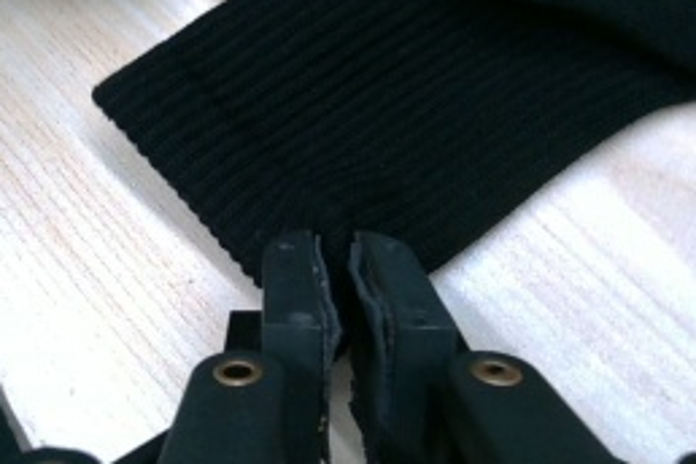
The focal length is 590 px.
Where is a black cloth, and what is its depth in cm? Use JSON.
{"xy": [384, 93], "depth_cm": 10.9}
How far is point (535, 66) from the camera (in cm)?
10.9
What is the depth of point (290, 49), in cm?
11.2
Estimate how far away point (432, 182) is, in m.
0.101
